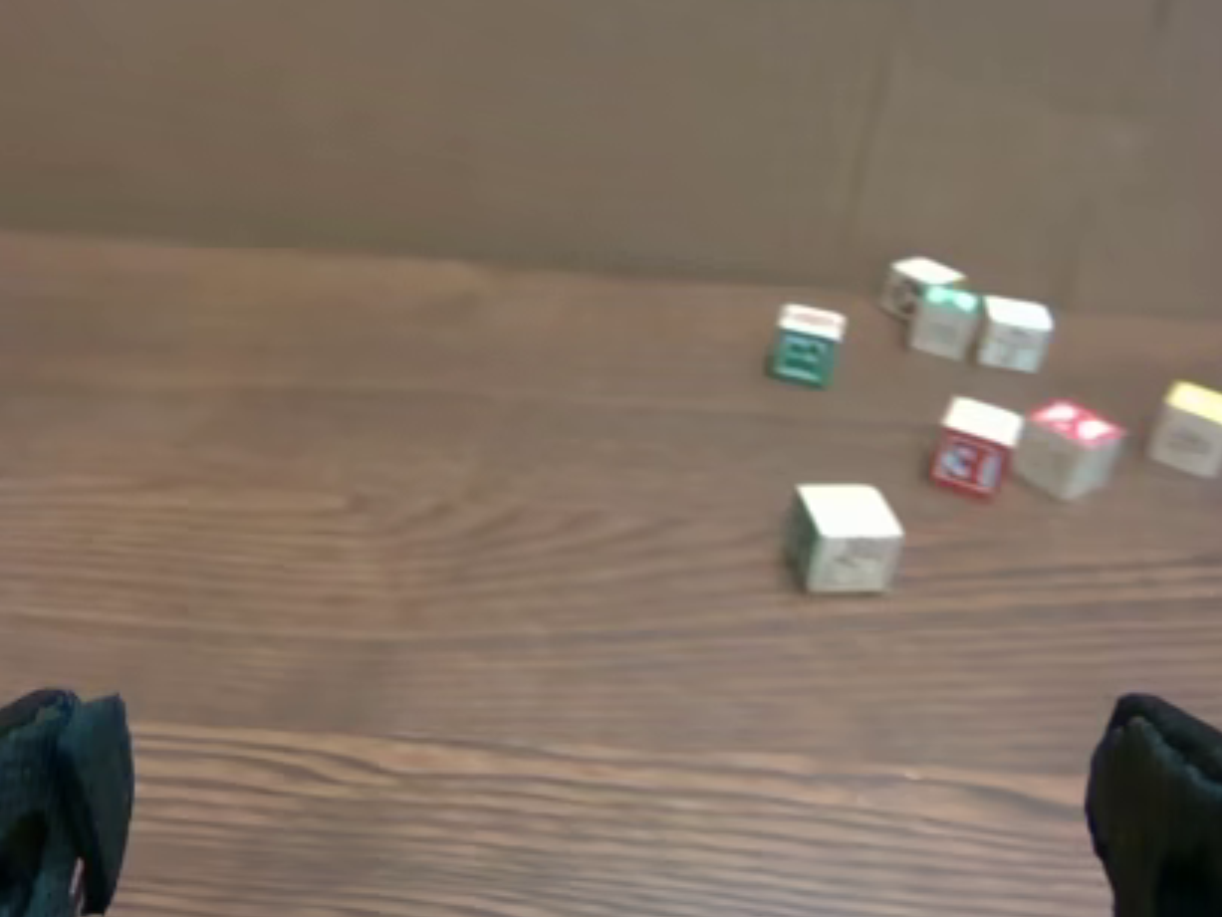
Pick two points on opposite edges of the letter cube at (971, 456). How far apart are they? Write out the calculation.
Real span ≈ 4.1 cm
Edge pixels: (960, 491), (989, 403)
Span in the image = √((989 − 960)² + (491 − 403)²) = 93 px
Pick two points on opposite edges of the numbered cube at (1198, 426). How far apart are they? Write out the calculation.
Real span ≈ 3.9 cm
Edge pixels: (1180, 471), (1212, 393)
Span in the image = √((1212 − 1180)² + (471 − 393)²) = 84 px
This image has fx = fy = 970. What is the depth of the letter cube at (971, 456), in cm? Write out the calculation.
Depth = focal length × real span / span in the image = 970 × 4.1 / 93 = 42.8 cm
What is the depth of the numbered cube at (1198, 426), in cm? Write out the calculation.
Depth = focal length × real span / span in the image = 970 × 3.9 / 84 = 45.0 cm
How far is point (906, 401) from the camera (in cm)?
49.9
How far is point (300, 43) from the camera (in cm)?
57.3
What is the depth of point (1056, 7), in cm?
53.1
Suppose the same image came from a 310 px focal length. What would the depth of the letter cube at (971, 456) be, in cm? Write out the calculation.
Depth = focal length × real span / span in the image = 310 × 4.1 / 93 = 13.7 cm
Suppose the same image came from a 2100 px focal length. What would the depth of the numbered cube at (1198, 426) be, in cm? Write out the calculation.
Depth = focal length × real span / span in the image = 2100 × 3.9 / 84 = 97.5 cm
